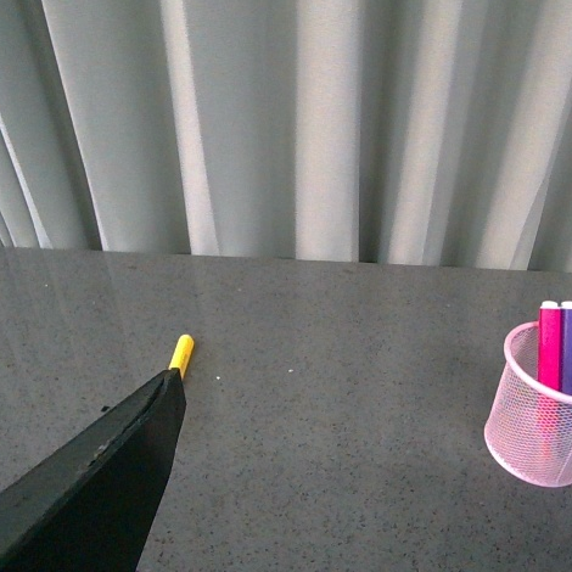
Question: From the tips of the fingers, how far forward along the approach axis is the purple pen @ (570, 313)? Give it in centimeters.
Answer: 22.2 centimeters.

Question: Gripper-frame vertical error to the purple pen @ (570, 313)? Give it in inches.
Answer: 5.0 inches down.

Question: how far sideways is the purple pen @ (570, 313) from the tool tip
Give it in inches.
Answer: 6.6 inches to the right.

